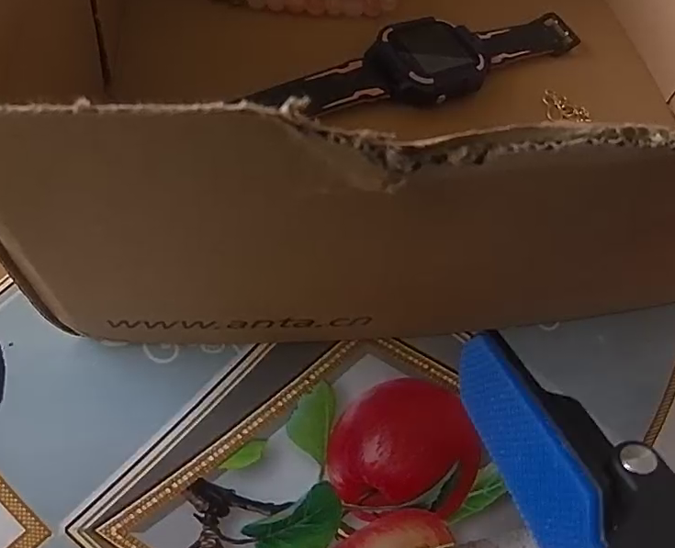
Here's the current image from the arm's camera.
> I need to know: is the point at column 296, row 261 over 82 mm from the camera?
[1] No
[2] Yes
2
> I need to know: is the point at column 61, row 459 over 290 mm from the camera?
[1] Yes
[2] No
2
> I need to know: is the point at column 412, row 402 over 83 mm from the camera?
[1] Yes
[2] No
1
> I need to know: is the point at column 554, row 351 over 400 mm from the camera?
[1] Yes
[2] No
2
> I need to know: is the point at column 182, row 541 over 100 mm from the camera?
[1] No
[2] Yes
2
> I need to know: is the point at column 345, row 519 over 300 mm from the camera?
[1] Yes
[2] No
2
> What is the Euclidean distance between the point at column 425, row 402 and the point at column 554, row 351?
[1] 29 mm
[2] 54 mm
2
